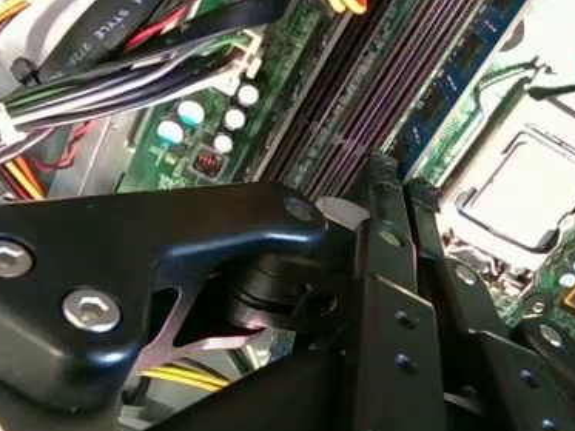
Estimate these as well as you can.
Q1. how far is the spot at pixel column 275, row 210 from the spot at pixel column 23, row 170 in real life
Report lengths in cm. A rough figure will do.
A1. Just about 11 cm.

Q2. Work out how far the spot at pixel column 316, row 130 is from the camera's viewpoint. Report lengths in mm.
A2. Depth: 190 mm.

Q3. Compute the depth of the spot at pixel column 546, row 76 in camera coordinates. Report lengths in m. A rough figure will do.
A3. About 0.18 m from the camera.

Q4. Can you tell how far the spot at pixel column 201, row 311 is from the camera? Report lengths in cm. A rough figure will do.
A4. 11 cm.

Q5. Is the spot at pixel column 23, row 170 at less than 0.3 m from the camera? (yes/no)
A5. Yes.

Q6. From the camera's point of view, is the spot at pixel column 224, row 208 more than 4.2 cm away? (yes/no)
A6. Yes.

